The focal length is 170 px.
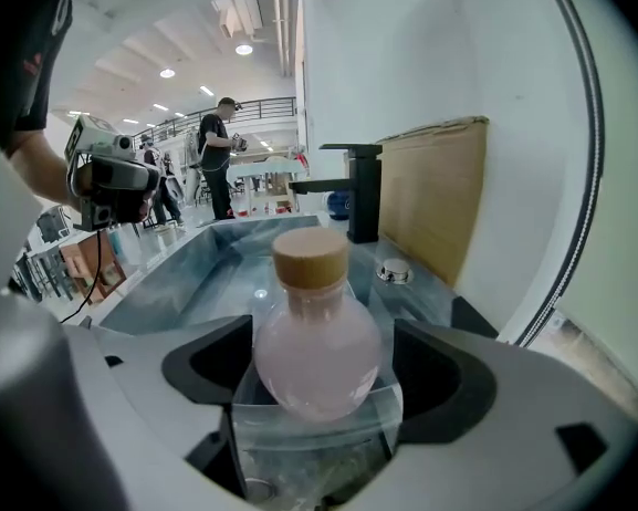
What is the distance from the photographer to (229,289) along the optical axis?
0.39 meters

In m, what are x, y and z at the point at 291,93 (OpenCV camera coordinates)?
(-1.036, -5.761, 4.348)

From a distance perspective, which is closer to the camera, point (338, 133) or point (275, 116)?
point (338, 133)

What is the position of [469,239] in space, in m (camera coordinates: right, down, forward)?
(0.182, -0.016, 0.159)

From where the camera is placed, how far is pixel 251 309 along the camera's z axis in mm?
334

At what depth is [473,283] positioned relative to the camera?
6.34 inches

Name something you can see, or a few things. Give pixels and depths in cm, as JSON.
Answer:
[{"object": "bottle", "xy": [316, 333], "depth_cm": 5.9}, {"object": "grey worktop", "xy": [414, 294], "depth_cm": 17.2}, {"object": "small round metal knob", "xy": [393, 275], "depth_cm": 19.9}, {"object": "black faucet", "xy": [352, 199], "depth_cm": 27.5}]

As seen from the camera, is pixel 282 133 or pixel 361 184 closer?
pixel 361 184

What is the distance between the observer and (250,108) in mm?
4661

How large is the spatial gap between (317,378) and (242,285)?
0.40 m

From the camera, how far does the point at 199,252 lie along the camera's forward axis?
40.4cm

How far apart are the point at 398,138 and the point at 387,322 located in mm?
324

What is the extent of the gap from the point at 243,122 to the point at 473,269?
24.850 ft

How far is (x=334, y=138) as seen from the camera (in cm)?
78.0

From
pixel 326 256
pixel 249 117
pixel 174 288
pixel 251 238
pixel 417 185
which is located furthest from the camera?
pixel 249 117

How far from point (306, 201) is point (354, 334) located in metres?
1.32

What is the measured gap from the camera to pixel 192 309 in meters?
0.31

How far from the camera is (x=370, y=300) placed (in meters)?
0.17
